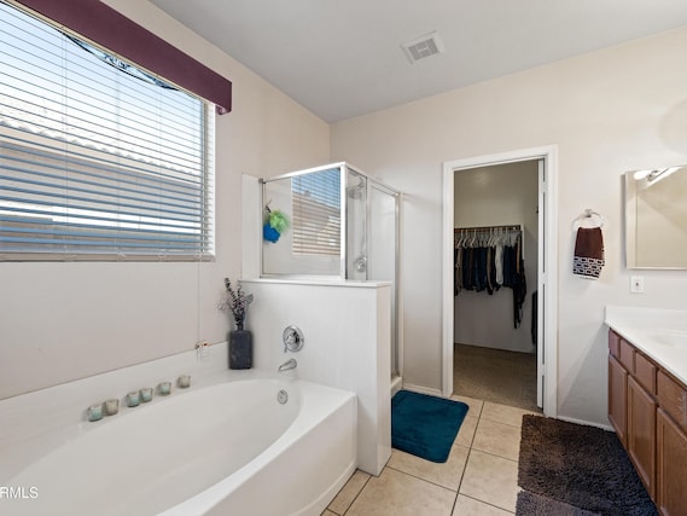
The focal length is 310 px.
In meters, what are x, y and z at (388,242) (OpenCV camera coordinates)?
(0.42, -0.15, 2.88)

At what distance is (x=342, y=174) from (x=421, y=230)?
1.08 meters

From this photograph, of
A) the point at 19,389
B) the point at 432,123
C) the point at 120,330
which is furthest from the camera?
the point at 432,123

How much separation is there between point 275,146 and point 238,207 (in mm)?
707

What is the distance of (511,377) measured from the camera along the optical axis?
127 inches

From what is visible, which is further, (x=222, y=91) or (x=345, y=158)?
(x=345, y=158)

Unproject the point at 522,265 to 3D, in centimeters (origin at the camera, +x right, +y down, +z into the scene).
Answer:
(234, 9, 407)

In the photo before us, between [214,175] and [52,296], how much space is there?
1129mm

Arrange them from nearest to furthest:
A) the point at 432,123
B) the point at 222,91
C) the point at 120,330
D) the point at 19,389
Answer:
1. the point at 19,389
2. the point at 120,330
3. the point at 222,91
4. the point at 432,123

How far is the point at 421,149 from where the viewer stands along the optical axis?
9.42 ft

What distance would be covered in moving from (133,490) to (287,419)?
2.53ft

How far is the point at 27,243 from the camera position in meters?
1.34

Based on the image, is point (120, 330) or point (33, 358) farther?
point (120, 330)

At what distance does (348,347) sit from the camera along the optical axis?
1.85 meters

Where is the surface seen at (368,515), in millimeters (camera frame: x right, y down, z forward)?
(120, 1230, 1472)

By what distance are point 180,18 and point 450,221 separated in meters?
2.44

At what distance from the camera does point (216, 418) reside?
182 centimetres

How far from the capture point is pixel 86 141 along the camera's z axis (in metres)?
1.52

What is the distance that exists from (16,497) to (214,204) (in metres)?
1.64

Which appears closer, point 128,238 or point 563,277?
point 128,238

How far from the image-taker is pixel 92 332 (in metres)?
1.53

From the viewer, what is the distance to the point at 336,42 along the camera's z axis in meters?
2.12

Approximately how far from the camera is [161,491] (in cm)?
150
